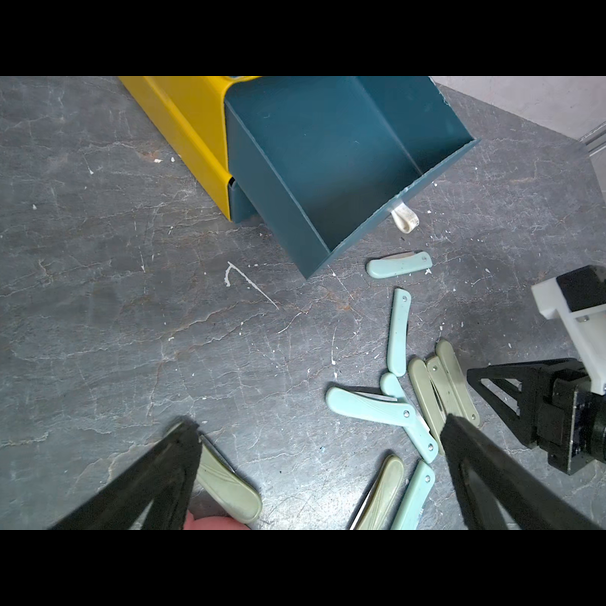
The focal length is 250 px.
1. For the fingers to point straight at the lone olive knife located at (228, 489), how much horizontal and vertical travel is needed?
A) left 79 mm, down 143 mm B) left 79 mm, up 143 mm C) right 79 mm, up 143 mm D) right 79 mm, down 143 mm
A
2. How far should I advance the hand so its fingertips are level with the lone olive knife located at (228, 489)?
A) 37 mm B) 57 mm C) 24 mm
B
